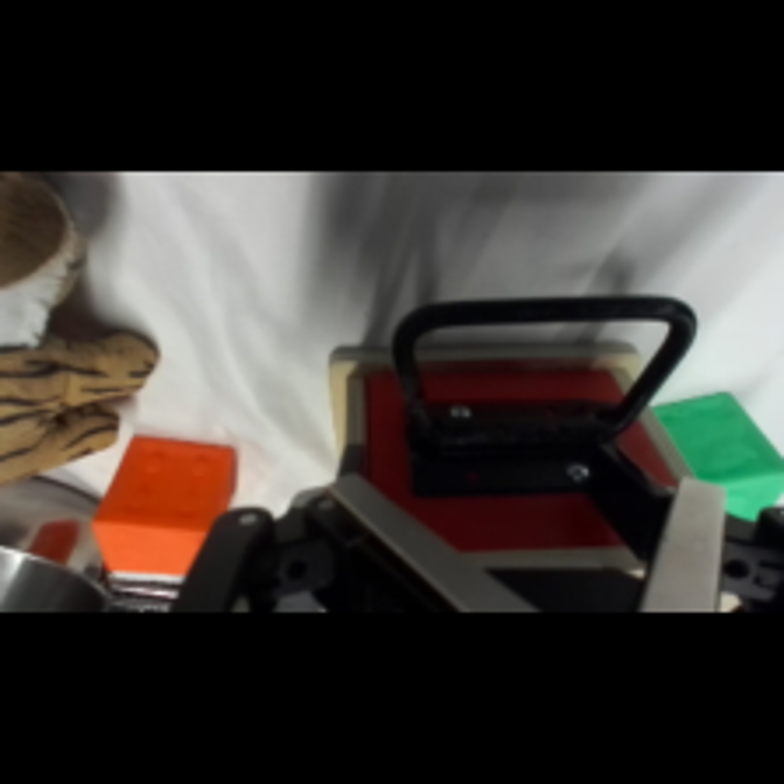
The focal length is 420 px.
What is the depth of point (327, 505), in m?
0.11
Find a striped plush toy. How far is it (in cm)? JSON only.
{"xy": [54, 386], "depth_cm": 15.3}
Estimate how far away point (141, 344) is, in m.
0.18
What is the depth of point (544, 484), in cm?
14.7
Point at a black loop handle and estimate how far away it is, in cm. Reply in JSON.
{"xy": [680, 320], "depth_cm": 13.6}
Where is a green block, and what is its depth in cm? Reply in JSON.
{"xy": [719, 442], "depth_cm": 21.8}
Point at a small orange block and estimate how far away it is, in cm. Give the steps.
Location: (166, 498)
Edge pixels: (155, 574), (172, 442)
Size in the image = sqrt((172 - 155)**2 + (574 - 442)**2) = 133 px
True size ~ 7.3 cm
Distance from the camera = focal length * true size / size in the image = 420 * 7.3 / 133 = 23.1 cm
